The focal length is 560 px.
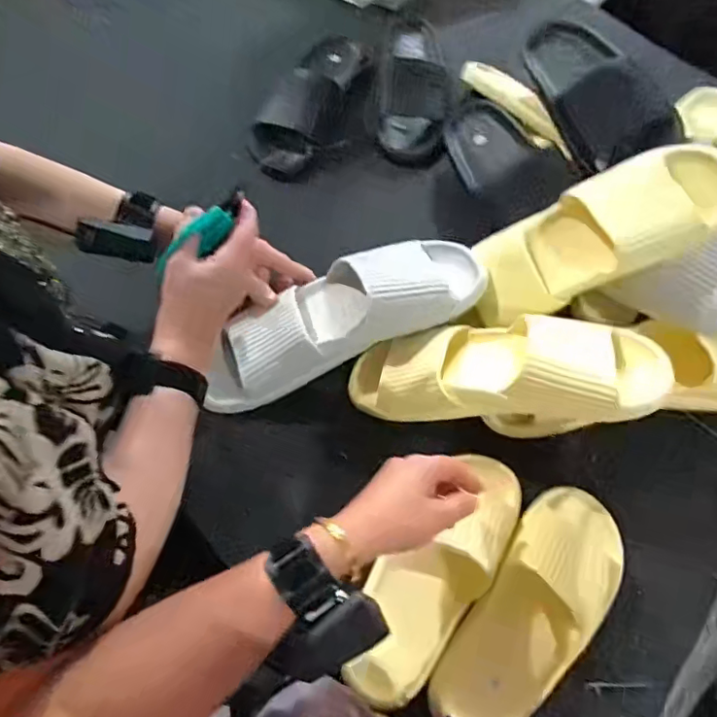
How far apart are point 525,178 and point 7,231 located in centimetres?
56.0

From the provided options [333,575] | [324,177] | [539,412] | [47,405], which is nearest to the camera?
[47,405]

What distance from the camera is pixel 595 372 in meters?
0.490

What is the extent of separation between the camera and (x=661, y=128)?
0.633 meters

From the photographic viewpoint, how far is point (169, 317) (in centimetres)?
46.9

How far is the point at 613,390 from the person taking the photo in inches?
18.88

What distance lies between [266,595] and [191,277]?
0.256 meters

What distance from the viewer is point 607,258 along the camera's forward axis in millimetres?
565

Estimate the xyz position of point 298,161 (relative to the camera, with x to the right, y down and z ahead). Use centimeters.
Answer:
(-8.2, -27.0, 76.8)

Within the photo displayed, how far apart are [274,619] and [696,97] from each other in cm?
86.4

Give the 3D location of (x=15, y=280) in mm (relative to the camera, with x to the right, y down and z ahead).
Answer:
(-258, -59, 420)

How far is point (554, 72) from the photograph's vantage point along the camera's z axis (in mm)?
723

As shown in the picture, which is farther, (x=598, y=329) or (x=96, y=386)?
(x=598, y=329)

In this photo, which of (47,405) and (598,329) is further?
(598,329)

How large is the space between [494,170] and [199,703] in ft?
2.126

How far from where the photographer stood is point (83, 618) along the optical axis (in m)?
0.335

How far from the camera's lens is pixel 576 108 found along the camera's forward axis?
64.3 cm

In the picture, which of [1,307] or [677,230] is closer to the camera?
[1,307]

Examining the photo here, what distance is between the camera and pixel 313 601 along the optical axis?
38.0cm

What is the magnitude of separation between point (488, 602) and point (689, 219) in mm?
408

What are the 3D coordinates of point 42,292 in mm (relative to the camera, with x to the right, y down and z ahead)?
(-259, -54, 458)

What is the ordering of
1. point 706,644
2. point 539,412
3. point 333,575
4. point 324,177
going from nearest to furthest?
point 333,575 → point 706,644 → point 539,412 → point 324,177

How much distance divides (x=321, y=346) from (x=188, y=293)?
168 mm
